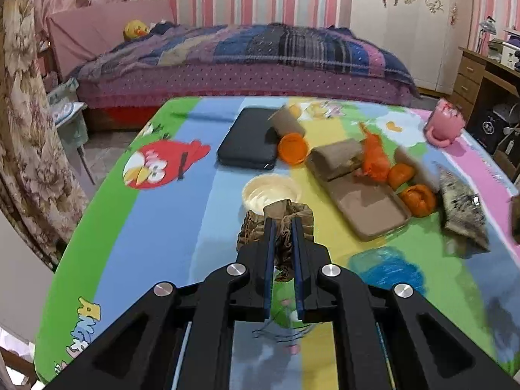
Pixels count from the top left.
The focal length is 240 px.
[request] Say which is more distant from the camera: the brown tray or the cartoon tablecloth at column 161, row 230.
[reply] the brown tray
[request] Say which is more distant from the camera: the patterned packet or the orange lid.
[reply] the orange lid
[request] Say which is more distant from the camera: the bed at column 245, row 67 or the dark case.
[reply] the bed
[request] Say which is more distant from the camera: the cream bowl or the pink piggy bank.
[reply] the pink piggy bank
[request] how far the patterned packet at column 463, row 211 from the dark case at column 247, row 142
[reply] 294 mm
